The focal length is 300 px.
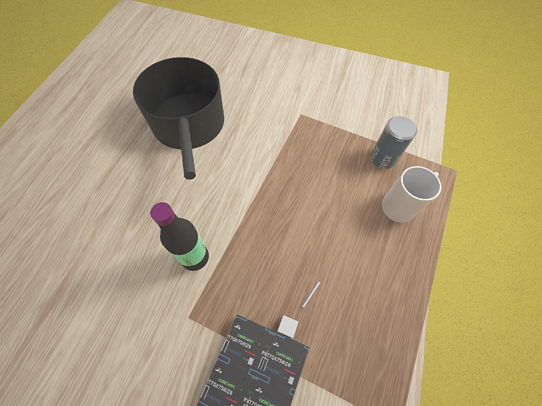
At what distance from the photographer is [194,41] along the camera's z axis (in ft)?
3.099

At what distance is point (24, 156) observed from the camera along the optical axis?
2.435 feet

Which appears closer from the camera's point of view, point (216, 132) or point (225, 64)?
point (216, 132)

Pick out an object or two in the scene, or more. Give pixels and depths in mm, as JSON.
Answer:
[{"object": "block", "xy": [287, 327], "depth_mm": 550}, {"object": "can", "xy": [393, 142], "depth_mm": 652}, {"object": "pot", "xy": [179, 98], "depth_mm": 831}, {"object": "mug", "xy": [418, 186], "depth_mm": 660}]

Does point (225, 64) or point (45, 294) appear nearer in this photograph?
point (45, 294)

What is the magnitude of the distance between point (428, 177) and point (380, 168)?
0.440 feet

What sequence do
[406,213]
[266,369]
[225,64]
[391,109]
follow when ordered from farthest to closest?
[225,64]
[391,109]
[406,213]
[266,369]

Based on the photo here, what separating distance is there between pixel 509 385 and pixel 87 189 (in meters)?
1.584

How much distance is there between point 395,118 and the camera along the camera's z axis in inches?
25.83

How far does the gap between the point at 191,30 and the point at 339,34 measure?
142.5cm

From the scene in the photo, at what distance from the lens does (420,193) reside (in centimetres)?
66.6

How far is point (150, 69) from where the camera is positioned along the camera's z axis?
2.397 ft

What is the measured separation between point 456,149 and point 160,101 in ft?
5.083

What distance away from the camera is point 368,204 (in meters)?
0.698

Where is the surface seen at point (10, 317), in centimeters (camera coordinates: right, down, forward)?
(-50.3, 22.0, 57.8)

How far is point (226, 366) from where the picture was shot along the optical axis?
1.703 ft

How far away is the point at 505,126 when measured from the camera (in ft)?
5.606

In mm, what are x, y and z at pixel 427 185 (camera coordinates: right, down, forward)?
(331, -38, 636)
